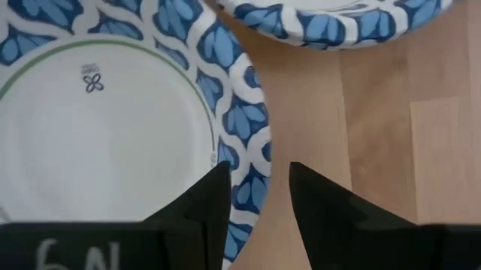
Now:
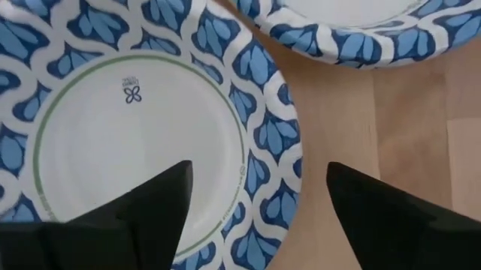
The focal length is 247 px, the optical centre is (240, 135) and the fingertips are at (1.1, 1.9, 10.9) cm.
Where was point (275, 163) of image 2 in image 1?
[243, 147]
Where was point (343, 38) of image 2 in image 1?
[308, 19]
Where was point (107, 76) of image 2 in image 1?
[63, 63]
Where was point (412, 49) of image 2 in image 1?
[374, 30]
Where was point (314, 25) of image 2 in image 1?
[279, 5]
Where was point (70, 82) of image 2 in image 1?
[19, 70]
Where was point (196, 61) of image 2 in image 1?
[160, 46]
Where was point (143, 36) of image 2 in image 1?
[101, 18]
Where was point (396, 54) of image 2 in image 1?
[359, 35]
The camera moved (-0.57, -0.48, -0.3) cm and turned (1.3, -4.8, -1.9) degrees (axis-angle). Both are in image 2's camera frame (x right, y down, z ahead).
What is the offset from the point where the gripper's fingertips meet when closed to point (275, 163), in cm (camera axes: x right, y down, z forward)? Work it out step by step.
Match in image 1: (243, 147)
Lens distortion: small, but the point shifts too little to triangulate reliably
Depth ~ 12.2 cm
Right of the camera = (x - centre x) * depth / focal length = (275 - 240) * 12.2 / 247 = 1.7 cm
Down from the camera = (y - centre y) * depth / focal length = (163 - 135) * 12.2 / 247 = 1.4 cm
Offset = (right, down, depth) - fingertips = (1.7, 1.4, 12.2) - (1.1, 1.9, 10.9) = (0.6, -0.5, 1.3) cm
Between the fingers? maybe
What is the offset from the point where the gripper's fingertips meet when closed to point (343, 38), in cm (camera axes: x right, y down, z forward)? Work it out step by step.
Match in image 1: (308, 19)
Lens distortion: small
Without the rotation = (308, 19) rotated by (-1.3, 4.8, 1.9) degrees = (334, 25)
Shift in y = 25 - 38 = -13 px
Pixels from centre = 25 - 135 = -110 px
Depth = (focal length * move down - pixels from centre * move ahead) / shift = (247 * (-0.48) - (-110) * (-0.3)) / (-13) = (-118.56 - 33) / (-13) = -151.56 / (-13) = 11.7 cm
Right of the camera = (x - centre x) * depth / focal length = (343 - 240) * 11.7 / 247 = 4.9 cm
Down from the camera = (y - centre y) * depth / focal length = (38 - 135) * 11.7 / 247 = -4.6 cm
Offset = (right, down, depth) - fingertips = (4.9, -4.6, 11.7) - (1.1, 1.9, 10.9) = (3.8, -6.5, 0.8) cm
Between the fingers? no
